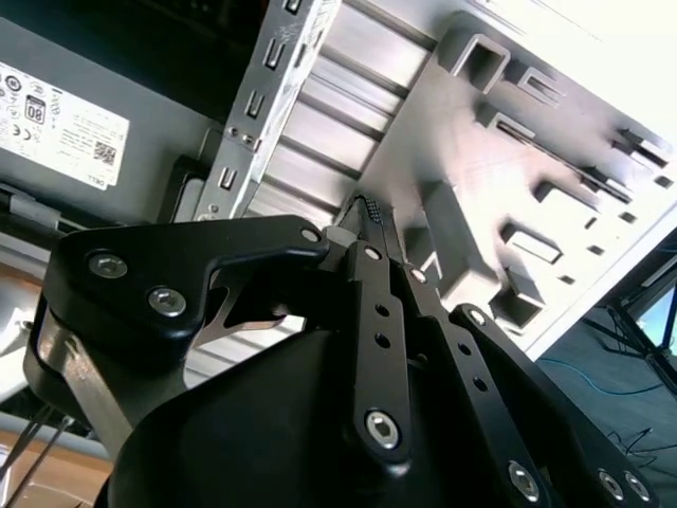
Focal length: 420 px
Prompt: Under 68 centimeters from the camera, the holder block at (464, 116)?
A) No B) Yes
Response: B)

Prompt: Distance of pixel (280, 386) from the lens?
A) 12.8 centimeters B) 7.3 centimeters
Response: B)

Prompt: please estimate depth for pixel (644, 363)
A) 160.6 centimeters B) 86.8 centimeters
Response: A)

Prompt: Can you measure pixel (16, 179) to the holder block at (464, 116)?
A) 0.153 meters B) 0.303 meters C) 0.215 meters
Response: B)

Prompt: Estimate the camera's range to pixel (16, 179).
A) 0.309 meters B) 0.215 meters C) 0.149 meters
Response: B)

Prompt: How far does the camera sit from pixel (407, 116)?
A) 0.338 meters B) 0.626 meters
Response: A)

